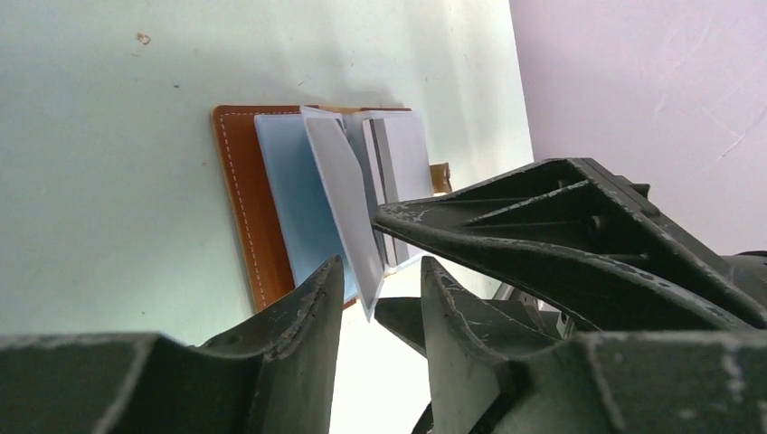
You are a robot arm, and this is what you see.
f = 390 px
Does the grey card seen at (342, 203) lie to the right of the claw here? nope
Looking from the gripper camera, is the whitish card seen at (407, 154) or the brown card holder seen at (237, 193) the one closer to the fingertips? the brown card holder
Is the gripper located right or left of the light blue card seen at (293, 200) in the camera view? right
